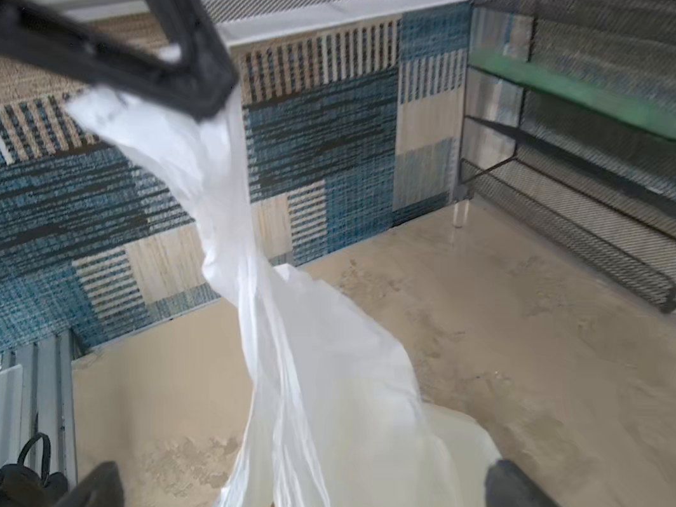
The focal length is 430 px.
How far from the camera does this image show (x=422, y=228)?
0.78 m

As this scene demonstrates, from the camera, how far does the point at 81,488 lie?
0.261ft

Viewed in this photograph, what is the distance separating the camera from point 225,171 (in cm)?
11.8

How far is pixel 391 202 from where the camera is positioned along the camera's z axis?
0.82 m

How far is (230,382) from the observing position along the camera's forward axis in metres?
0.54

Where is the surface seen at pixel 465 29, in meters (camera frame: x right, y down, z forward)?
(0.203, -0.339, 0.709)

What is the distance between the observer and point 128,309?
647mm

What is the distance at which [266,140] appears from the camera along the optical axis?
625 mm

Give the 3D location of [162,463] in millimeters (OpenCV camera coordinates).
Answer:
(-197, 217, 463)

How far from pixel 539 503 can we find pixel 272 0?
1.740ft

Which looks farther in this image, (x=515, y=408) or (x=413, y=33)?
(x=413, y=33)

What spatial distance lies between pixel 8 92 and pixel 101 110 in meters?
0.47

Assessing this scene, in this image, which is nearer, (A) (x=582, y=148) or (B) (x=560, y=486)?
(B) (x=560, y=486)

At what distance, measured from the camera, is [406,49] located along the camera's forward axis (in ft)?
2.20

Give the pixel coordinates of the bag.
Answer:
(337, 397)

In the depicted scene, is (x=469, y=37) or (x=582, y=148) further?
(x=469, y=37)

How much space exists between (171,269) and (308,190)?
0.25 meters

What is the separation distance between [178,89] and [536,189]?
72.4cm
